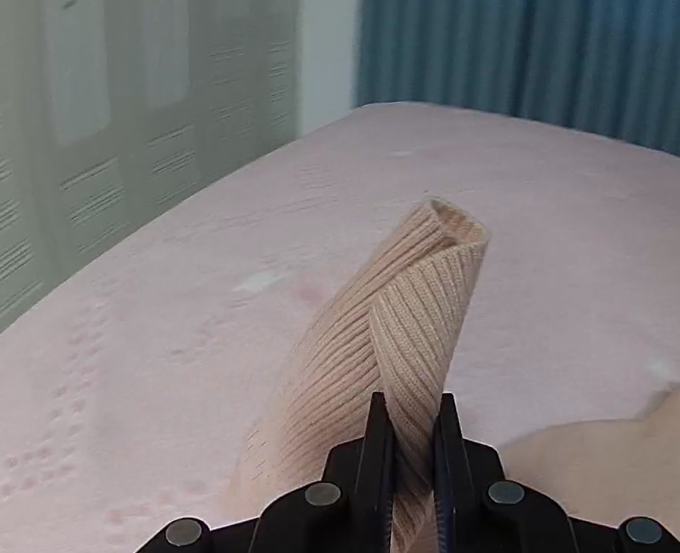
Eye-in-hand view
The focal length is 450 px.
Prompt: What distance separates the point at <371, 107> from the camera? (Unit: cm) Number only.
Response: 137.6

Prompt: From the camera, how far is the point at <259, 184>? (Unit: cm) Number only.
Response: 78.0

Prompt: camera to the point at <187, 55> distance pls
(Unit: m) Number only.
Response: 1.569

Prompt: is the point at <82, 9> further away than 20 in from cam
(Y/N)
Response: Y

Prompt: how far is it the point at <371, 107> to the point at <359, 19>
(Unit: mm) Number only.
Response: 975

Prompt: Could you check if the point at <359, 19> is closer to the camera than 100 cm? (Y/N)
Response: N

